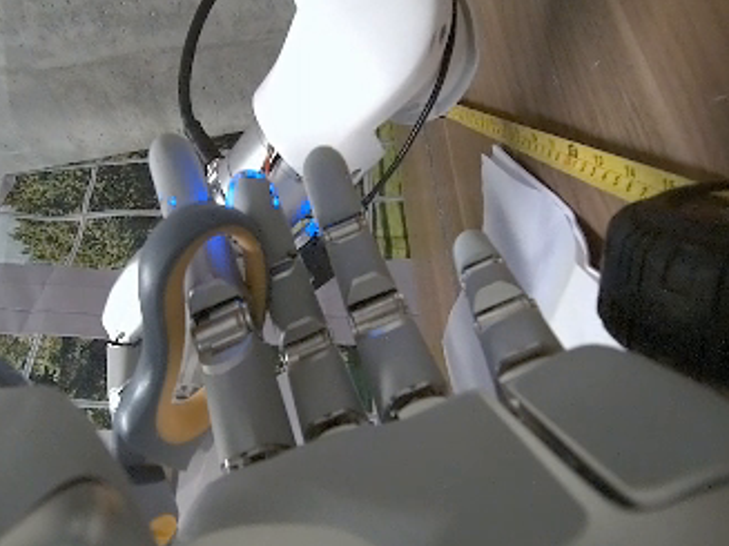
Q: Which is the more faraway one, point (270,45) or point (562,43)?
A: point (270,45)
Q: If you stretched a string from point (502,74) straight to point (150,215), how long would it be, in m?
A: ~0.788m
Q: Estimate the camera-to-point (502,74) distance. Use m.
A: ~0.411m
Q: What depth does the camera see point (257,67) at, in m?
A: ~1.018m
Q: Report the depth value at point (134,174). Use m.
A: ~1.027m
